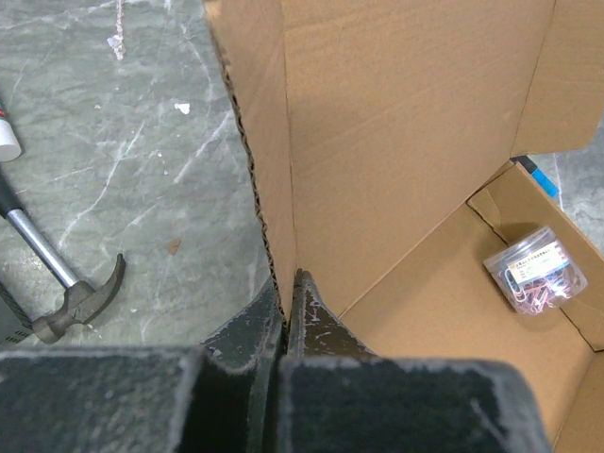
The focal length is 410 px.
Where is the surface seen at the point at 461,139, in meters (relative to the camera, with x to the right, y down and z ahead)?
(0.092, -0.050, 0.232)

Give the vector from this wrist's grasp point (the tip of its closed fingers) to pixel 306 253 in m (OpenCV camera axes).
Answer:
(0.004, -0.008, 0.013)

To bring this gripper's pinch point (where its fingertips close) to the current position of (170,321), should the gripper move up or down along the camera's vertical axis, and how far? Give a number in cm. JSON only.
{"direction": "down", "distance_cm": 4.5}

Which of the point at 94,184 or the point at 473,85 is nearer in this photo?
the point at 473,85

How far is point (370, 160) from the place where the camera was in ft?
0.551

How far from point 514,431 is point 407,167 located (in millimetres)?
175

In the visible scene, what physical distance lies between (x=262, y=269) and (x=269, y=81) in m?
0.224

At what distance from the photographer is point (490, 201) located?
0.362 meters

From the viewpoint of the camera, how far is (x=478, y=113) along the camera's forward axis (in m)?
0.235

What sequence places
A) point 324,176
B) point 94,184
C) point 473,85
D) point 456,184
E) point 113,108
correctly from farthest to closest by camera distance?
point 113,108
point 94,184
point 456,184
point 473,85
point 324,176

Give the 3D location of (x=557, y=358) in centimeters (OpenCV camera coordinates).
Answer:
(21.7, 11.2, 33.6)

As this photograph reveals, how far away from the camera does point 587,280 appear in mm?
332

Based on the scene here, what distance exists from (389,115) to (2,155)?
10.21 inches

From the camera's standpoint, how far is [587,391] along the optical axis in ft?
1.053

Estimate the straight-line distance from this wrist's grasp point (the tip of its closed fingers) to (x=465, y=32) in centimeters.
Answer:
13.5

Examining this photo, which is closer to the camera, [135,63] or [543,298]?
[543,298]

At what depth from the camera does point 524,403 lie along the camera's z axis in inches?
1.23

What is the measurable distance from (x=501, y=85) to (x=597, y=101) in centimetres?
10.4

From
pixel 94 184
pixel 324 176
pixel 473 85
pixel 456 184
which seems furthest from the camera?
pixel 94 184

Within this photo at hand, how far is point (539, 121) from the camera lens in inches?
11.94

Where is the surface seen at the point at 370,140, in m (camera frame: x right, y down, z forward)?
(0.027, -0.034, 0.161)

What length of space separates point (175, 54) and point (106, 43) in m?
0.054

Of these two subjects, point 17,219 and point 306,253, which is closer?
point 306,253

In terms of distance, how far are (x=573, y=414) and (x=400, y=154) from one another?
27.8cm

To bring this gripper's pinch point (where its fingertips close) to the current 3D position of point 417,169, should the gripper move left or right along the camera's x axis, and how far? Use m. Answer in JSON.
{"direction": "right", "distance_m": 0.061}

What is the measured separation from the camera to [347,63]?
0.433 feet

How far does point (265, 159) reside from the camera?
0.272 feet
